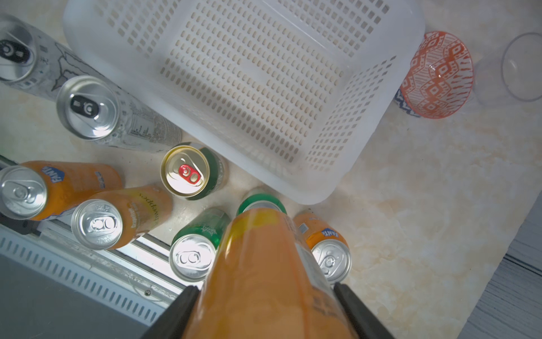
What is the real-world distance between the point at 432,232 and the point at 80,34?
0.581m

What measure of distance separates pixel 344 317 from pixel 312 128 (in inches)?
11.41

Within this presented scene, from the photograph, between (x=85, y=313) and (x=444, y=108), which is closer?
(x=444, y=108)

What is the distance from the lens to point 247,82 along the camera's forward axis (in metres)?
0.316

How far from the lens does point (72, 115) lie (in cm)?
17.3

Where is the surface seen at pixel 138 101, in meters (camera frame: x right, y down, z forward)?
(-0.142, -0.079, 0.209)

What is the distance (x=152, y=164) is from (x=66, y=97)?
15.3 cm

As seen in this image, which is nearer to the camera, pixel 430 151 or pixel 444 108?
pixel 444 108

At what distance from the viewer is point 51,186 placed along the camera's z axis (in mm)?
206

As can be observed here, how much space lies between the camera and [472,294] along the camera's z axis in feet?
1.201

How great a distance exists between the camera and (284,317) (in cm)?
5.7

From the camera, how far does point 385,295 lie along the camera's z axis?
1.171 feet

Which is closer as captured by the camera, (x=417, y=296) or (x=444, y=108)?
(x=444, y=108)

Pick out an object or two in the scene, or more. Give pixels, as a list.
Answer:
- orange can [264,278]

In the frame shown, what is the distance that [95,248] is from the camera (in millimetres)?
209

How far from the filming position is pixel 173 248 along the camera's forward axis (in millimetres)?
217

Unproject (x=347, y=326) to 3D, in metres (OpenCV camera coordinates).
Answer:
(0.027, 0.046, 0.063)

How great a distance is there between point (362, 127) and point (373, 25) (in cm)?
14.3
